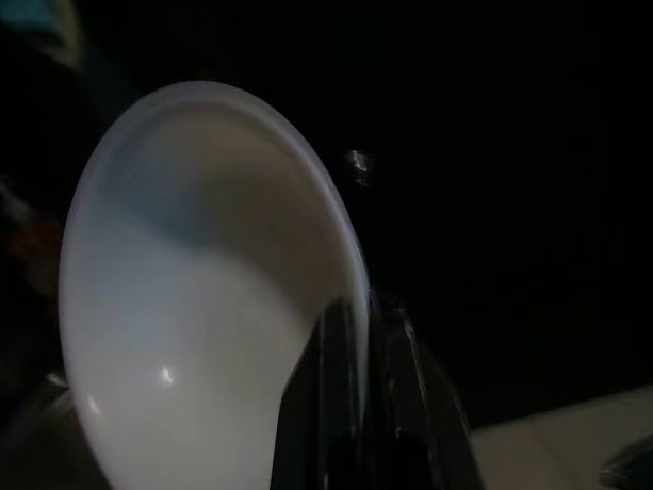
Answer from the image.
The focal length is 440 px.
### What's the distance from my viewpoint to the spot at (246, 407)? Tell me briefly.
The spot at (246, 407) sits about 0.147 metres away.

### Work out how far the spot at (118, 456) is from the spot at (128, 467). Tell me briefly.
The distance is about 0.005 metres.

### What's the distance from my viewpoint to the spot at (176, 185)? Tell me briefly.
Around 0.149 metres.

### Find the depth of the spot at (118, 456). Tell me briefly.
It's about 0.152 metres away.

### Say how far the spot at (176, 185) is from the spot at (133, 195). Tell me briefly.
roughly 0.021 metres

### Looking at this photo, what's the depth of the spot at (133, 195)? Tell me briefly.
That's 0.158 metres.

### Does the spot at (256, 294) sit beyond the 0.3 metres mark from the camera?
nope

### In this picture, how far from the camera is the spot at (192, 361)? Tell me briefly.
Around 0.159 metres.

